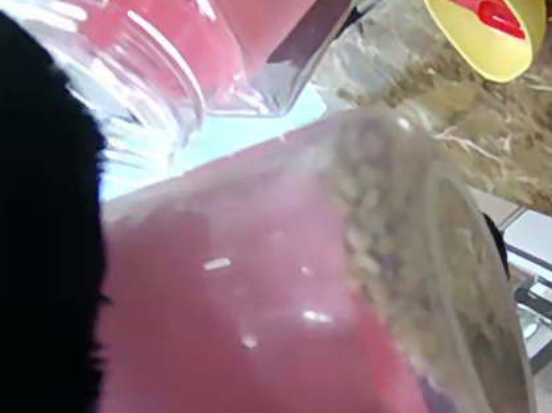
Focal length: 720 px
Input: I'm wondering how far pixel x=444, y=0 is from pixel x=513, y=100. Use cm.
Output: 12.5 centimetres
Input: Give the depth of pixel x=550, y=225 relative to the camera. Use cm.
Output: 68.4 centimetres
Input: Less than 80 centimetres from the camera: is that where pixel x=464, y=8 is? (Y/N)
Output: Y
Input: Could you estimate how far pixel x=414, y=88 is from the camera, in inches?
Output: 28.0 inches
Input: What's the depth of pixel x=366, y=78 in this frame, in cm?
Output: 78.0 centimetres
